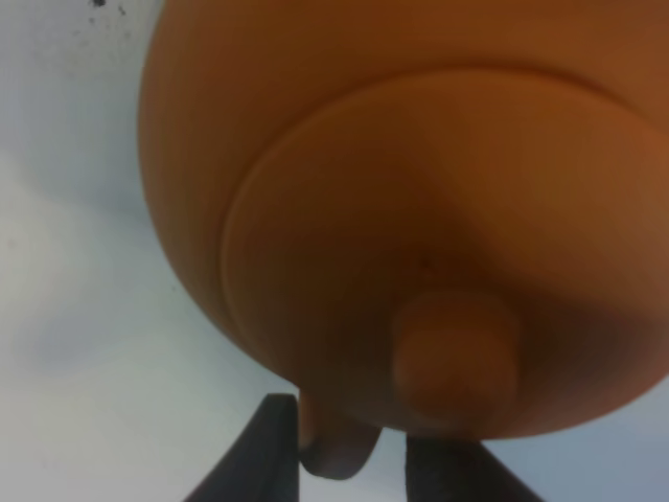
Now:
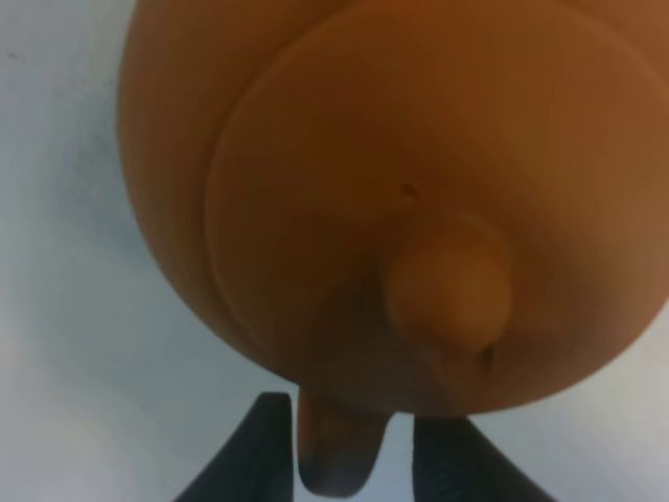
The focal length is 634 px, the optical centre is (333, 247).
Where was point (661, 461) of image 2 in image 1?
out of view
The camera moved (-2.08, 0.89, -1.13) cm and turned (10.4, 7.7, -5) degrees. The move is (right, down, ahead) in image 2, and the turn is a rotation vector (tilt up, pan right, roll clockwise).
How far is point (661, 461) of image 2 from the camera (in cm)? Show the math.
Same point in image 1: out of view, so can't triangulate
Depth by eye ≈ 18.3 cm
